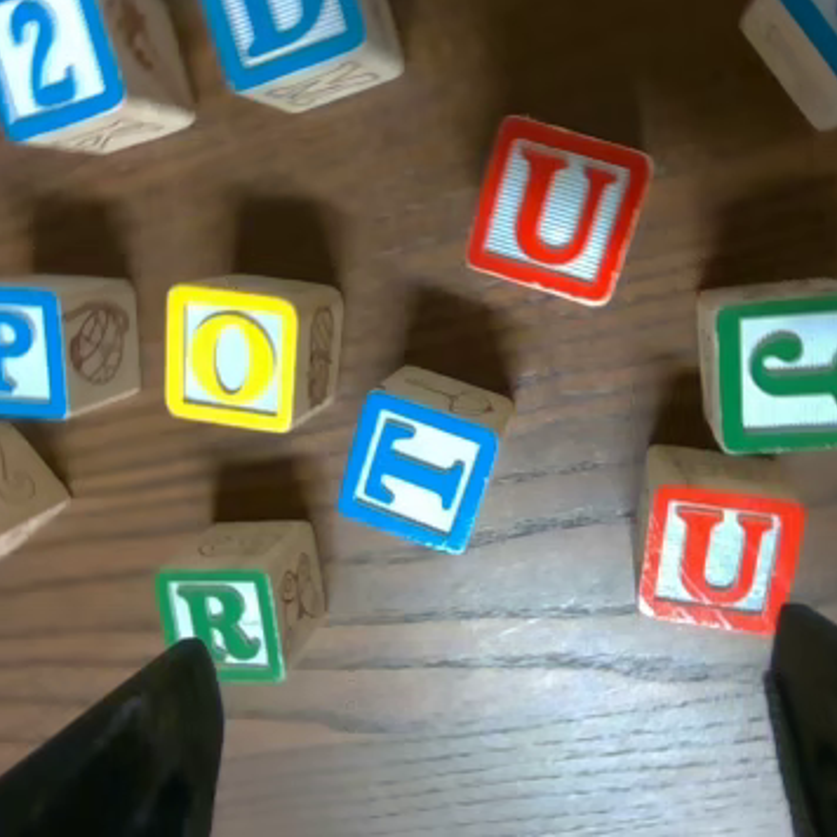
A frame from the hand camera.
(1) Please identify which of the green-lettered cube at pixel 791,332 and the light-wood cube at pixel 240,598 is nearest the camera.
Solution: The green-lettered cube
(2) How wide does the hand have to open to take the red-framed cube at pixel 565,179?
Solution: 3.0cm
(3) How wide do my fingers need to spread to hold the light-wood cube at pixel 240,598?
Solution: 4.2cm
(4) For this image, determine the depth of the red-framed cube at pixel 565,179.
Solution: 14.6cm
